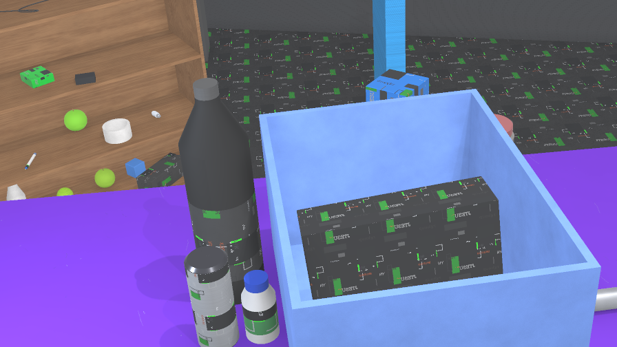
nearest pick (the can at (212,297), the spot at pixel (458,155))	can at (212,297)
lens-to-box at (402,239) distance (mm)	864
the spot at pixel (282,135) distance to camera (mm)	1121
line length the box at (402,239) to the can at (212,297) (mm)	261
camera proximity the spot at pixel (322,203) vs the bottle at (259,308)	bottle at (259,308)
the bottle at (259,308) / the spot at pixel (569,215) distance (mm)	516
